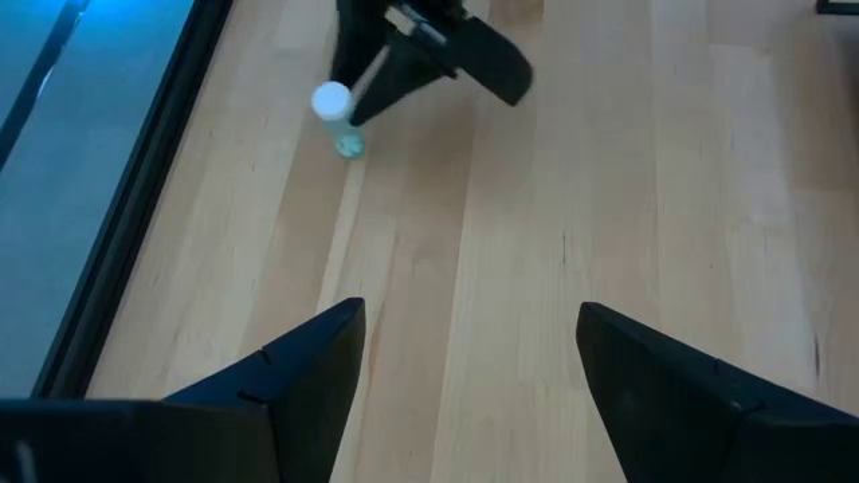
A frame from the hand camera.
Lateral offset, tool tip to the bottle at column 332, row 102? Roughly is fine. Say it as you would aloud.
Left eight centimetres
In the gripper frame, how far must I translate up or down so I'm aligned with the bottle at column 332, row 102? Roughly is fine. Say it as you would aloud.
Up five centimetres
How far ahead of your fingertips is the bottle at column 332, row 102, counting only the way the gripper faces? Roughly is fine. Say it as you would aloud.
Twenty-one centimetres
